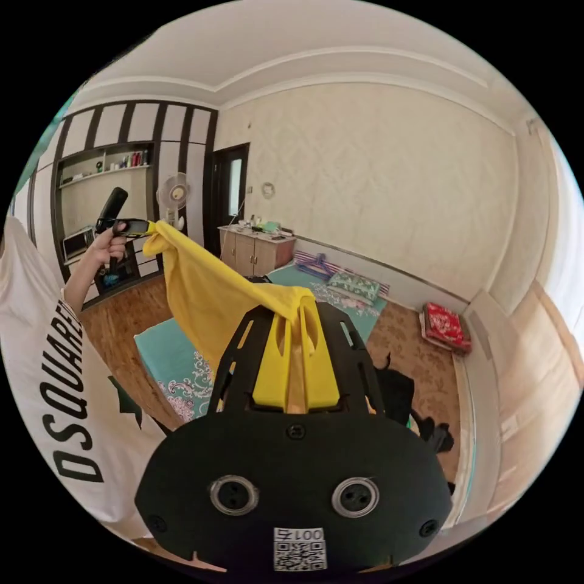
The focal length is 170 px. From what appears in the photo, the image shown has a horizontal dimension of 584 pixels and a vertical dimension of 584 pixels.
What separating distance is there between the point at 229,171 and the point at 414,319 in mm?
3575

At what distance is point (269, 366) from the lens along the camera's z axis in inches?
2.81

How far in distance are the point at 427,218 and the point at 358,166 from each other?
0.917m

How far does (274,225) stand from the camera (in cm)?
232.6

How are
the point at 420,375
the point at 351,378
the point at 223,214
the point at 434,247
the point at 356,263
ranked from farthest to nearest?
the point at 223,214 → the point at 356,263 → the point at 434,247 → the point at 420,375 → the point at 351,378

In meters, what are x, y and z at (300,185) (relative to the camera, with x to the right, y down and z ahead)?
(0.084, -1.452, 1.915)

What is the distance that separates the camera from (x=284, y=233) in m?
2.278

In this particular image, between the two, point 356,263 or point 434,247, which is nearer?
point 434,247

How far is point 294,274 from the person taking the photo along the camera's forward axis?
2.049m

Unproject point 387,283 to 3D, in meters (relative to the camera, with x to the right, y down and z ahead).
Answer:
(1.127, -0.188, 1.888)

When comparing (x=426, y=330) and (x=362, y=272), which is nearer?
(x=426, y=330)

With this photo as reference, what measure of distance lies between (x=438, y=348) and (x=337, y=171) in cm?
214.9

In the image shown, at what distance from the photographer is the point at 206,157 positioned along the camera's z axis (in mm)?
2218

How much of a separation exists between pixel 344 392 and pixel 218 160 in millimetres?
3683

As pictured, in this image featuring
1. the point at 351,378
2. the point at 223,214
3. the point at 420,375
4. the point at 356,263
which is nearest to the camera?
the point at 351,378

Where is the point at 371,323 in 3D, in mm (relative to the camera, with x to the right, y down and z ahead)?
(717, 220, 1481)

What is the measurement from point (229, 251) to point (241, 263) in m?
0.302

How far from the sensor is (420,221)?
1.396 m

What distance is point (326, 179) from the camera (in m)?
1.711

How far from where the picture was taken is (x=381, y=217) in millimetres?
1600

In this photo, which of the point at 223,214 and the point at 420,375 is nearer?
the point at 420,375

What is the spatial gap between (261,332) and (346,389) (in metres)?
0.049

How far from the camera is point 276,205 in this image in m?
2.242
